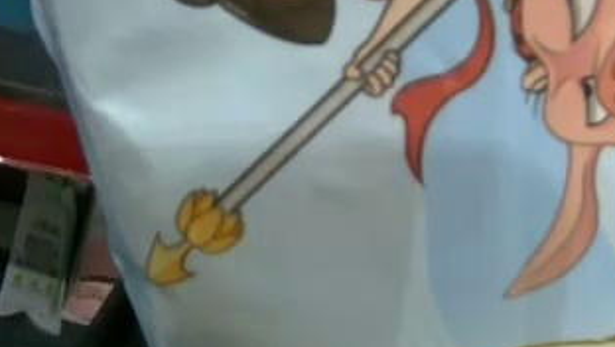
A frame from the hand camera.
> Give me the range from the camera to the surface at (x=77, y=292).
69.7 centimeters or so.
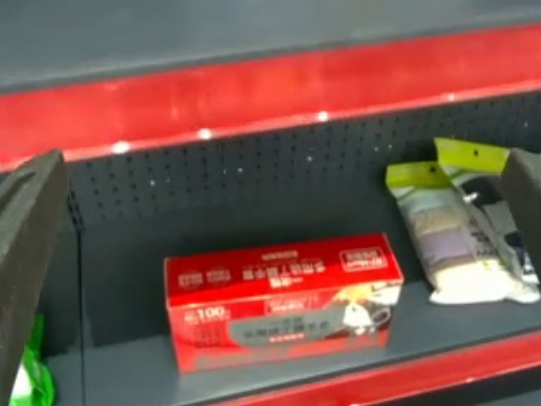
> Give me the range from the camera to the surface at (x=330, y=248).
60.9 centimeters or so.
